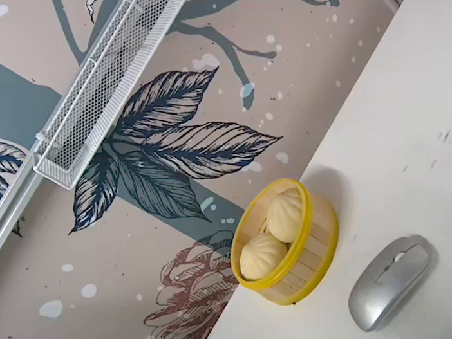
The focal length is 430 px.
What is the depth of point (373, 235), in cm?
55.5
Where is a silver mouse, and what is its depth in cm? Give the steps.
Location: (388, 280)
Edges: (354, 321), (423, 238)
Size in the image = √((423 - 354)² + (321 - 238)²) = 108 px
Physical size ≈ 11.6 cm
Depth = focal length × physical size / size in the image = 430 × 11.6 / 108 = 46.2 cm
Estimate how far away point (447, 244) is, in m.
0.468
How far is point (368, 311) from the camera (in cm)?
48.6
